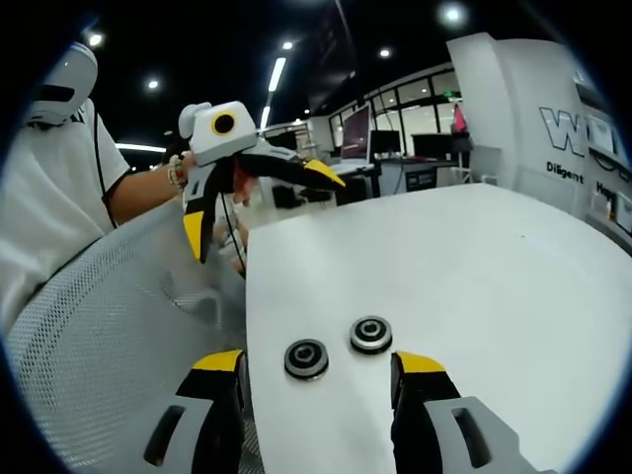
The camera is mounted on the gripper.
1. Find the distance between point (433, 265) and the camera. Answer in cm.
About 29.9 cm.
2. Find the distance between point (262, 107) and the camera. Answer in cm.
About 388.4 cm.
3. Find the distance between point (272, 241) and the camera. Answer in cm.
About 49.5 cm.
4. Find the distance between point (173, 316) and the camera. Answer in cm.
About 18.5 cm.
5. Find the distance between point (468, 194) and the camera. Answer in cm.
About 64.6 cm.
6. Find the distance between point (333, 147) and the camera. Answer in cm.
About 527.5 cm.
